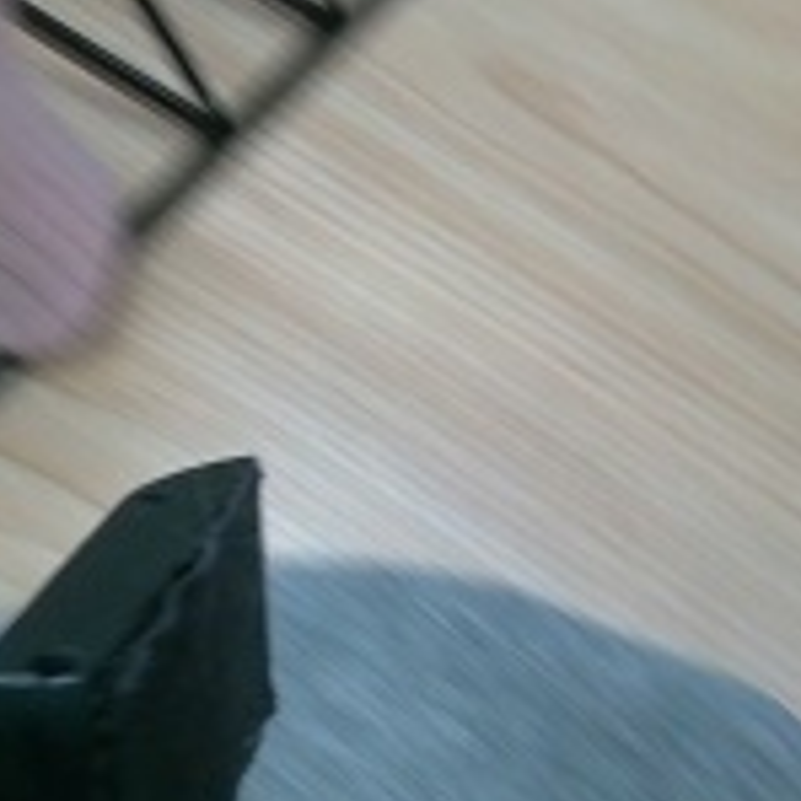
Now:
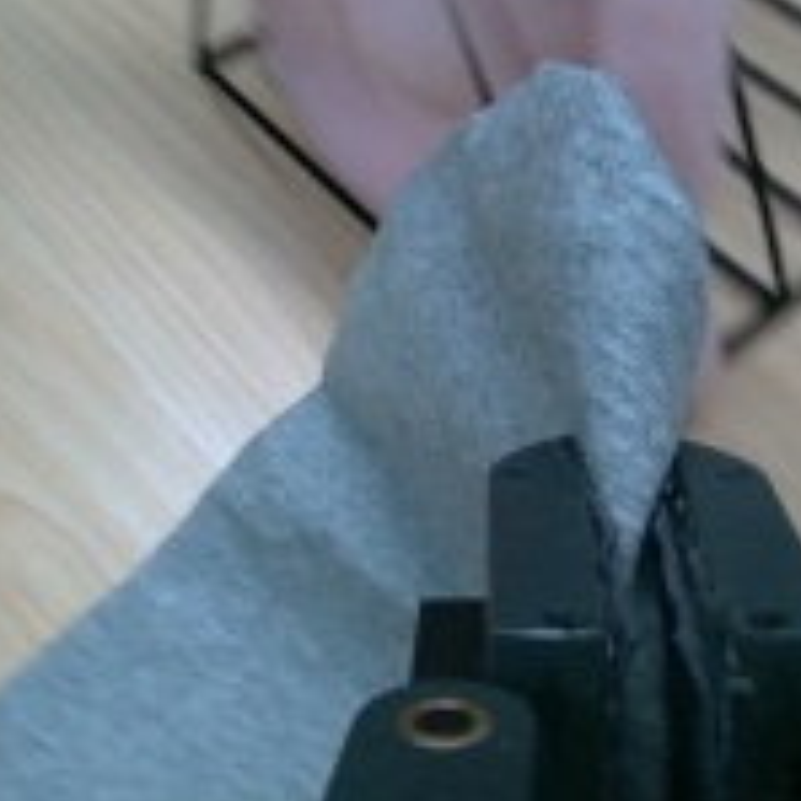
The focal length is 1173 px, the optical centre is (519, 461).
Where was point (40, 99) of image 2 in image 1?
out of view
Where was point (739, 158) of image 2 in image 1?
out of view
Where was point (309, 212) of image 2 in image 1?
out of view
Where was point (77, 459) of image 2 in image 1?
out of view
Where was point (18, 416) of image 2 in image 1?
out of view
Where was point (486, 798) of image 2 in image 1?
on the gripper
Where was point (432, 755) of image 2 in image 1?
on the gripper
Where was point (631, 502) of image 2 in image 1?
moved
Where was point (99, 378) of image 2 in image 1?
out of view
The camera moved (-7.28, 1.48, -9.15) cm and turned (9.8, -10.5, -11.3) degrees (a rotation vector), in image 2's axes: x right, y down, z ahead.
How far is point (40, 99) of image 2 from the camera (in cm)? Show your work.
In image 1: out of view, so can't triangulate
Depth by eye ≈ 36.2 cm
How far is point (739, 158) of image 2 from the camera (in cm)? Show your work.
In image 1: out of view, so can't triangulate
Depth by eye ≈ 33.7 cm
